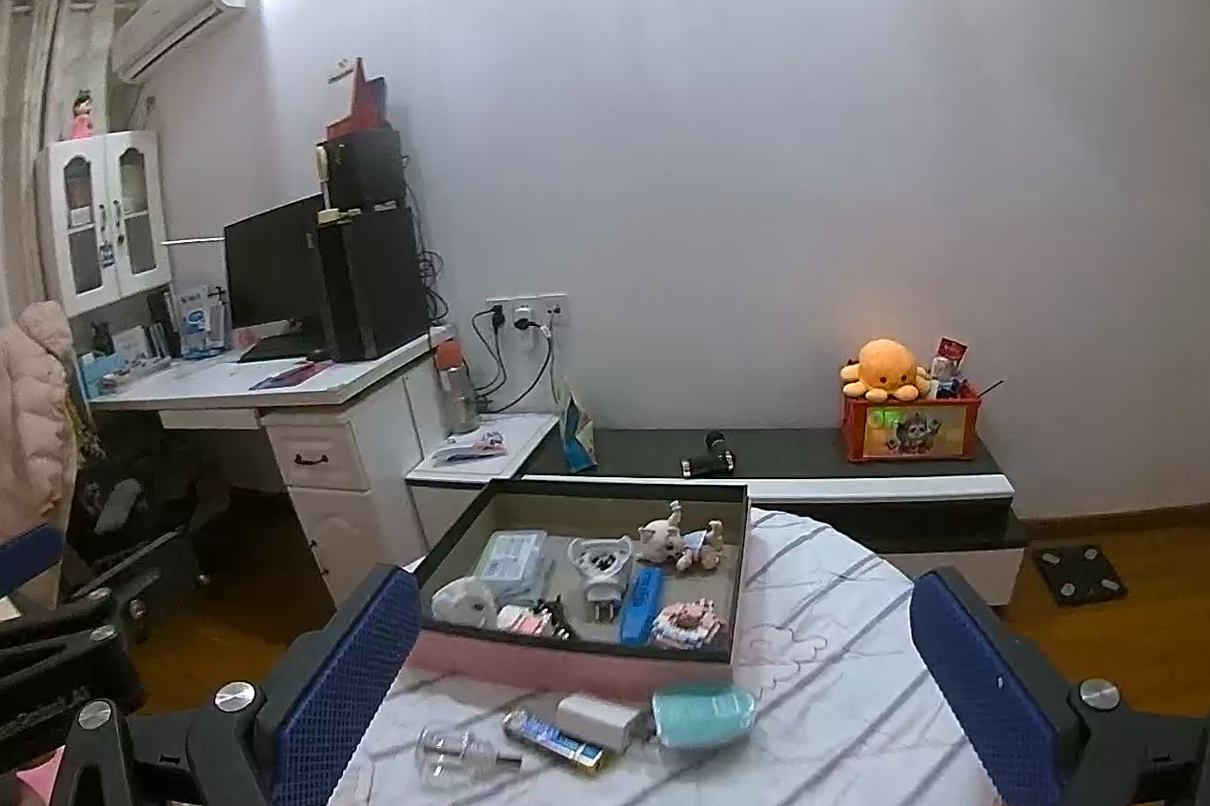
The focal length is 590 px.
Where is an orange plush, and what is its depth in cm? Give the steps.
Location: (881, 373)
Edges: (884, 339), (886, 400)
Apparent size = √((886 − 884)² + (400 − 339)²) = 61 px
Actual size ≈ 14.1 cm
Distance = focal length × actual size ÷ apparent size = 590 × 14.1 ÷ 61 = 136.4 cm
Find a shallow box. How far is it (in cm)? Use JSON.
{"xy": [558, 507], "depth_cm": 61.9}
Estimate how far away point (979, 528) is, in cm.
119.8
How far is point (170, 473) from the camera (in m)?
1.511
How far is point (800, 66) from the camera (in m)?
1.242
